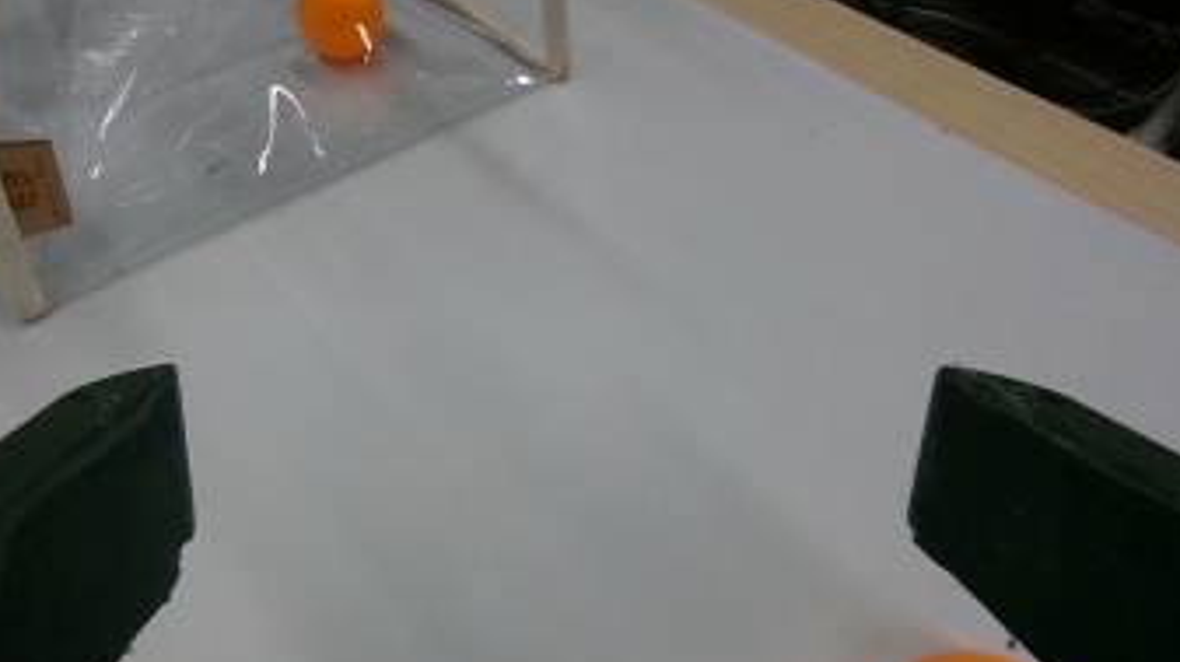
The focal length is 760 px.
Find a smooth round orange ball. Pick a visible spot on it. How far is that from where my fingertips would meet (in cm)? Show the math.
Where the fingertips would meet: at (545, 390), depth ~ 11.2 cm
Smooth round orange ball: at (341, 1), depth ~ 34.3 cm
Ahead = object depth - fingertip depth = 34.3 - 11.2 = 23.1 cm
Right of the fingertips ~ -7.4 cm
Down from the fingertips ~ -16.2 cm
Straight-line distance = sqrt(ahead**2 + right**2 + down**2) = sqrt(23.1**2 + (-7.4)**2 + (-16.2)**2) = 29.2 cm
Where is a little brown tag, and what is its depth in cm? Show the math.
Pixel: (26, 159)
Edges: (19, 141), (44, 229)
Span in the image = sqrt((44 - 19)**2 + (229 - 141)**2) = 91 px
Physical span ~ 2.9 cm
Depth = focal length * physical span / span in the image = 760 * 2.9 / 91 = 24.2 cm
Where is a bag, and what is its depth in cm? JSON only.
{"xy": [117, 99], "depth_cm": 34.0}
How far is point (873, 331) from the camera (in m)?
0.259
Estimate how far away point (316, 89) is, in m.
0.347
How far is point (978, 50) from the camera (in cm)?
149.8
